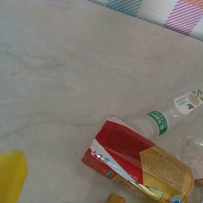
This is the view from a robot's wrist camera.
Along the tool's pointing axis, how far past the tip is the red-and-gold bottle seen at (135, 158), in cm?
About 11 cm.
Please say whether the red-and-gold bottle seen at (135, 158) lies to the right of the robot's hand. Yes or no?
Yes.
